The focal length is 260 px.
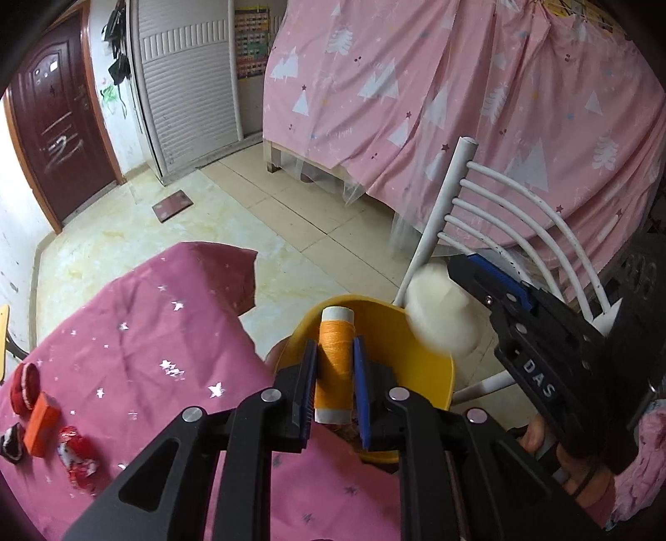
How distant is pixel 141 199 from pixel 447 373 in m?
2.173

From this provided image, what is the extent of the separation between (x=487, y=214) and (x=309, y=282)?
2.953ft

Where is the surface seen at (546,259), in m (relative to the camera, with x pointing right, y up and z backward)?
(0.873, 0.101, -0.788)

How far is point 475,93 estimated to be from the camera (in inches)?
25.57

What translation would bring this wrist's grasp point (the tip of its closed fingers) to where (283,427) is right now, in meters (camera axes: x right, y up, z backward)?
(-0.015, -0.008, 0.064)

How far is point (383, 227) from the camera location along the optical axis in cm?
140.6

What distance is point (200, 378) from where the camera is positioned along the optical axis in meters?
0.180

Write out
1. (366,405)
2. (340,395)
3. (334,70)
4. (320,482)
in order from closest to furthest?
(366,405) → (340,395) → (320,482) → (334,70)

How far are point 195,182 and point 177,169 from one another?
9.77 inches

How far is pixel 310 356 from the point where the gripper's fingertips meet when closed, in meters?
0.030

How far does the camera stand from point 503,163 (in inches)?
30.74

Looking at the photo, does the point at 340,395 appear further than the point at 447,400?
No

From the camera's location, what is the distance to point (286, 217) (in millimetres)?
1402

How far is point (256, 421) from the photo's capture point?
0.205ft

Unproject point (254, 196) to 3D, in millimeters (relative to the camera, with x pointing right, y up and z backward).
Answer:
(-510, 559, -1509)

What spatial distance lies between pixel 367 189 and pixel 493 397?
1115 mm

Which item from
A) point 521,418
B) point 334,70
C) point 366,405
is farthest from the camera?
point 334,70

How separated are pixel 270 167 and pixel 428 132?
1.158 m

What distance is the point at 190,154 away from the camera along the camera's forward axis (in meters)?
1.585

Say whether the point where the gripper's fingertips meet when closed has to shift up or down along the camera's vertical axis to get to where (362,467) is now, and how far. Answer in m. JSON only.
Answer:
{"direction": "down", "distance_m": 0.116}

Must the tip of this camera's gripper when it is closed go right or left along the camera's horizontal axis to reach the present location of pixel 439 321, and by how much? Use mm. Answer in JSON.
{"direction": "right", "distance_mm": 66}

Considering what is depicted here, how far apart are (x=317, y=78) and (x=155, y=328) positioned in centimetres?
134.2

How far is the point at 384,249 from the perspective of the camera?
1.310 metres

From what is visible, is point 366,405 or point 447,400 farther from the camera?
point 447,400

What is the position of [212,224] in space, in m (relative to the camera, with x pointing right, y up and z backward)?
(-0.712, 0.343, -1.341)

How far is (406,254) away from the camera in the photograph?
1.251m

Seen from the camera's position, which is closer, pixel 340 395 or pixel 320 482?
pixel 340 395
